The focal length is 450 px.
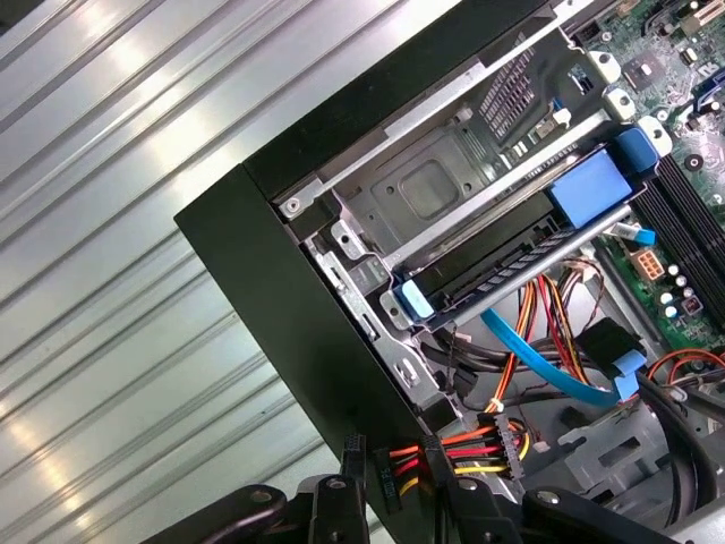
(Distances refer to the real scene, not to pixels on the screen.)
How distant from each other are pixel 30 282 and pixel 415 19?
1.233 feet

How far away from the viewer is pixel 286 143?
0.169 metres

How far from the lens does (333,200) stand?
17.5 cm

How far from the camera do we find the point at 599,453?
275 mm

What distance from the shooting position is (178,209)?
0.358 m

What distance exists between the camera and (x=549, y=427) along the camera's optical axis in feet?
1.089

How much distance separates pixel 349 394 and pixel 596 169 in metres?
0.131

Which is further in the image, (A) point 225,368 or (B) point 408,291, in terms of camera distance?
(A) point 225,368

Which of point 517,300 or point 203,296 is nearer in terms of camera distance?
point 517,300

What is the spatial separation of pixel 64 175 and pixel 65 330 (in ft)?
0.420

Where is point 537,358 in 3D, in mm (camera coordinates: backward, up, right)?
(-220, -40, 86)

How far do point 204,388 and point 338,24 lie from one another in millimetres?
304

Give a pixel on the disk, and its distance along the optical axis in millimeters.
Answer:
[499, 266], 186 millimeters

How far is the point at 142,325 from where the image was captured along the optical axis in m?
0.363

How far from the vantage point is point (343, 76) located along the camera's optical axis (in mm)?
341

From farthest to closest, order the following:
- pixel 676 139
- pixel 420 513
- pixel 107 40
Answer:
pixel 107 40, pixel 676 139, pixel 420 513

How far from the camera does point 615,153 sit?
0.581 feet

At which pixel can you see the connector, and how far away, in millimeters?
(383, 484), 159 millimeters

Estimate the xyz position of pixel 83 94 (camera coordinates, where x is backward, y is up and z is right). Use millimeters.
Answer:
(-358, 148, -226)
